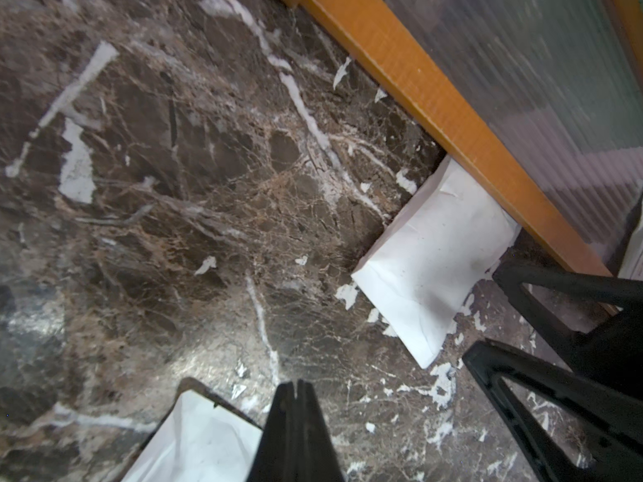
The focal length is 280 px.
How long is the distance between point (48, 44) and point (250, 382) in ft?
0.490

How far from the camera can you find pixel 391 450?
191 millimetres

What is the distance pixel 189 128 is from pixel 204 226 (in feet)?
0.126

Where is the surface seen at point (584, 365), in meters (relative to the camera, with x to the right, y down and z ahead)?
(0.146, 0.065, 0.170)

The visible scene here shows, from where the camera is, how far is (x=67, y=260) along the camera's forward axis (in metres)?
0.095

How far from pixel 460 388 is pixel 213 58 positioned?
0.254m

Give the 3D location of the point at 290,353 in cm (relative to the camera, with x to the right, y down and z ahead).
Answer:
(-1.7, 5.5, 14.5)

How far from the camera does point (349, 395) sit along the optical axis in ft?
0.550

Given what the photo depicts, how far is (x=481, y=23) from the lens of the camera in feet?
0.603

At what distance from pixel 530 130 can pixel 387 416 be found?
8.61 inches

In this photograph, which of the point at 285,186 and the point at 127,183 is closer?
the point at 127,183

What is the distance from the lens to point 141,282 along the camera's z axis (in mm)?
107

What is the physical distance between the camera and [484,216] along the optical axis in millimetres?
192

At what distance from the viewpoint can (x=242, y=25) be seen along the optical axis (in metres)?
0.116

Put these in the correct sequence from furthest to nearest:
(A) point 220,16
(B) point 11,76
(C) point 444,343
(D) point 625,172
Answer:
(D) point 625,172, (C) point 444,343, (A) point 220,16, (B) point 11,76

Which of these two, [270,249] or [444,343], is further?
[444,343]

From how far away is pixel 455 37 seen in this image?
0.174 metres

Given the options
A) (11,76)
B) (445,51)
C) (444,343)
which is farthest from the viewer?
(444,343)

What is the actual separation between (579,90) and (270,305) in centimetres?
29.4

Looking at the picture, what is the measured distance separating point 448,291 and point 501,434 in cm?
15.9

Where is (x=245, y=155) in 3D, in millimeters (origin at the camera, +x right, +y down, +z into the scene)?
(-35, -36, 122)

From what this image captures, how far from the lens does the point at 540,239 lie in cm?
21.1

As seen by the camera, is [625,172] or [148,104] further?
[625,172]
